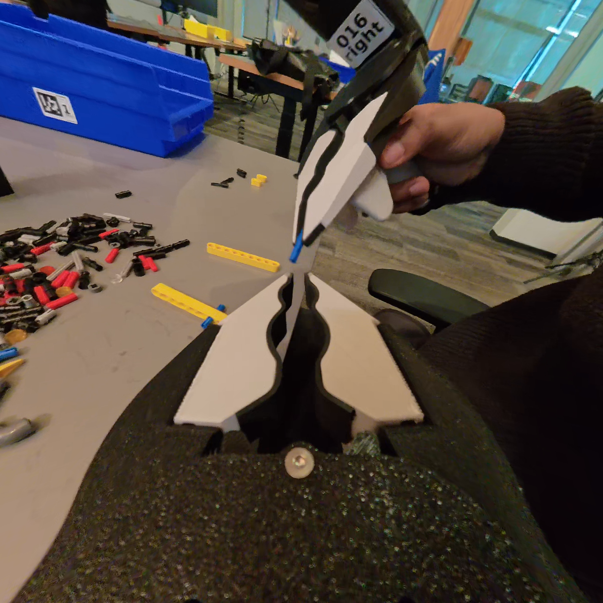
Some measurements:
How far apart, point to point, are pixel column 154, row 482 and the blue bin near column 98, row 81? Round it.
The 3D distance between pixel column 154, row 482 and the blue bin near column 98, row 81 comes to 45 cm.
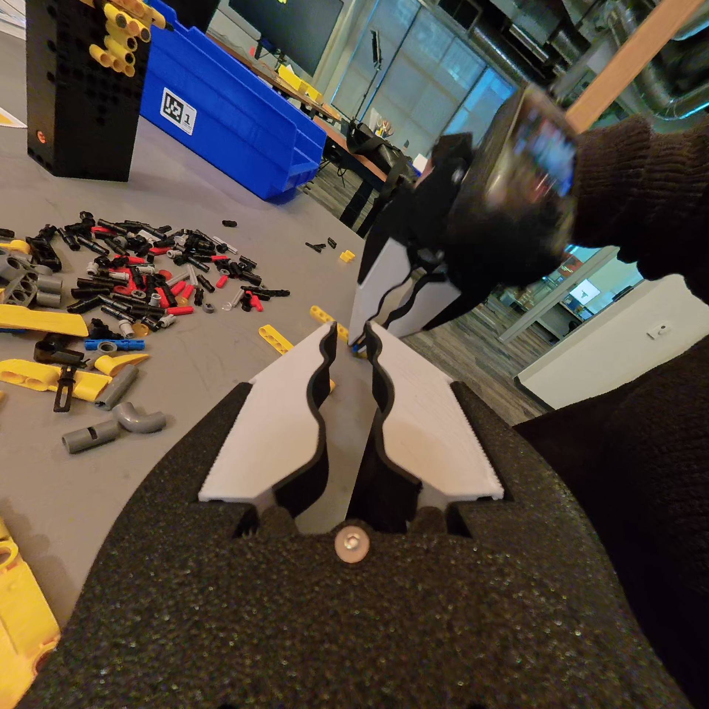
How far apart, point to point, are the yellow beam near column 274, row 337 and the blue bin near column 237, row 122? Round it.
The 3D distance between the yellow beam near column 274, row 337 and the blue bin near column 237, row 122 comes to 32 cm.
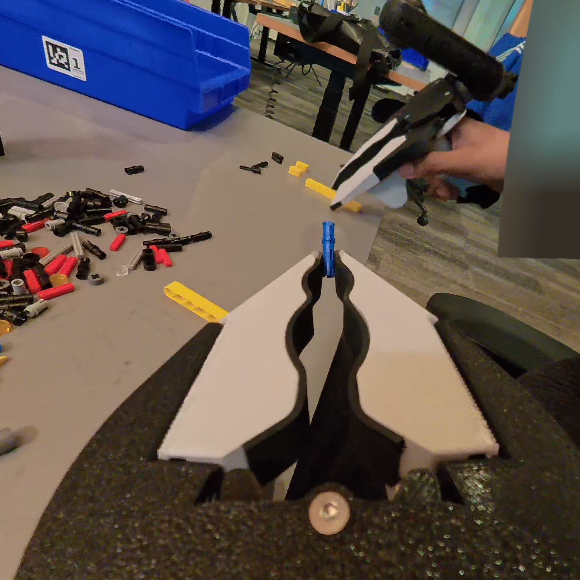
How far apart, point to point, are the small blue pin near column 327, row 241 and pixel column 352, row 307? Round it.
The 3D distance between the small blue pin near column 327, row 241 and pixel column 352, row 307 comes to 5 cm.
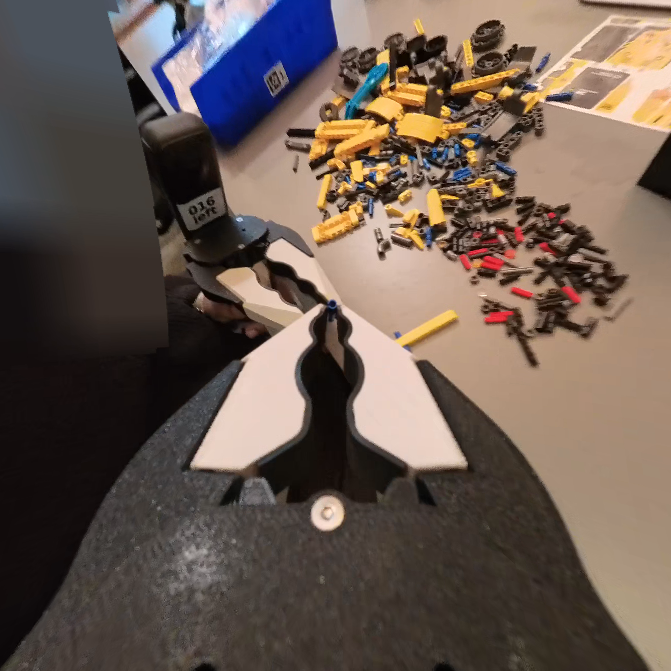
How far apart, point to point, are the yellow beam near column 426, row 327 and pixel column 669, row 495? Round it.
The 3D distance between the yellow beam near column 426, row 327 and pixel column 669, row 495 comes to 17 cm.
